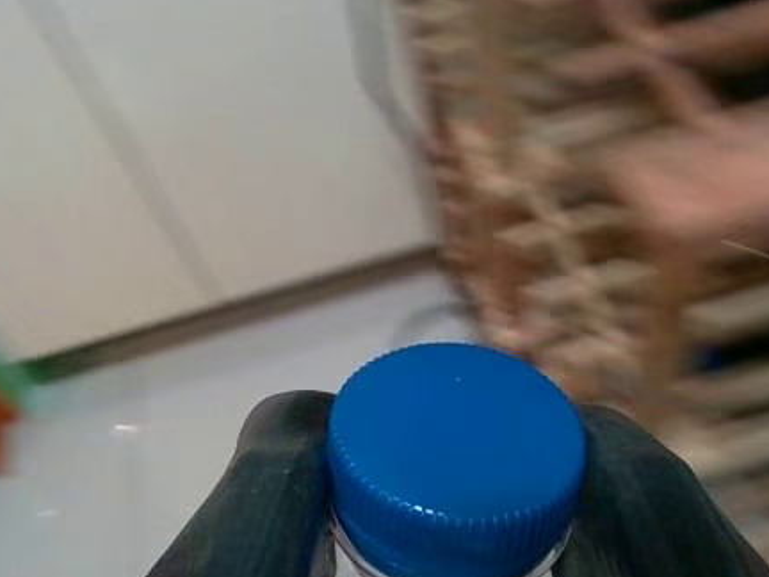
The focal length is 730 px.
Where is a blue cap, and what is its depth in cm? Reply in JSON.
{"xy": [456, 449], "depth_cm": 7.6}
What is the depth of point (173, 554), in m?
0.065
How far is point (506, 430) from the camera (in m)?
0.077
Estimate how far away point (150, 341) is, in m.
0.963
